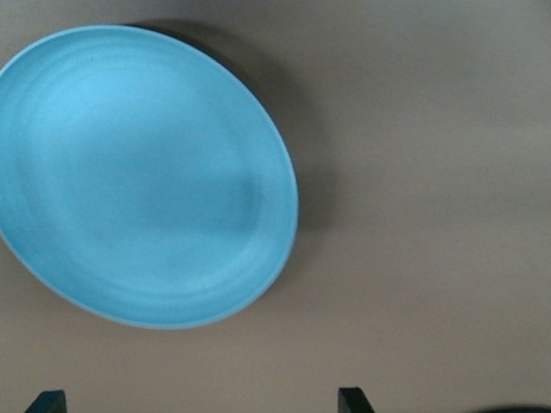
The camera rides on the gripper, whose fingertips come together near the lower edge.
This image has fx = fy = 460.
How far is it from the fingertips to the light blue plate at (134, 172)? A rough figure will do. Don't use digits.
=> seven inches
